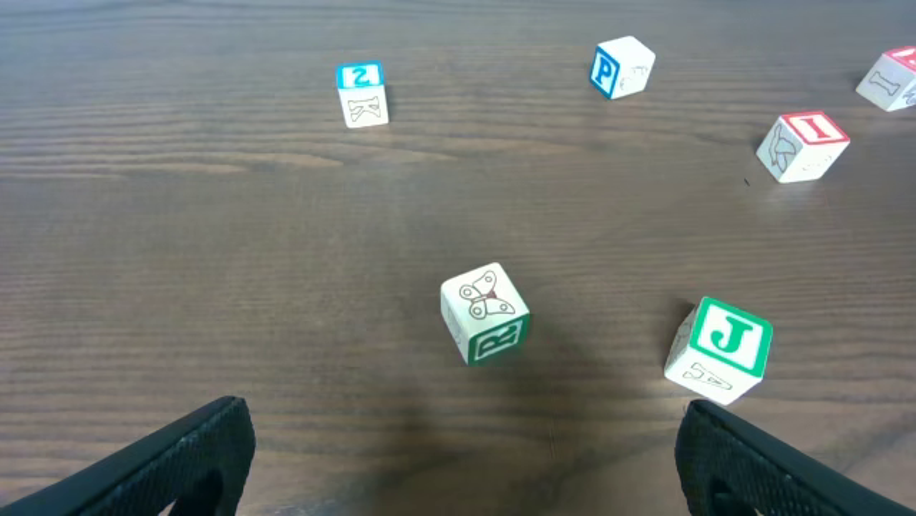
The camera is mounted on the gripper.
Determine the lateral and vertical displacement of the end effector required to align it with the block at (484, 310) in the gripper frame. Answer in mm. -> Right 11 mm, down 35 mm.
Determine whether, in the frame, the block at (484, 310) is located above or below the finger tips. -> Above.
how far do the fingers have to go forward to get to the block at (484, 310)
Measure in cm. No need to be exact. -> 10 cm.
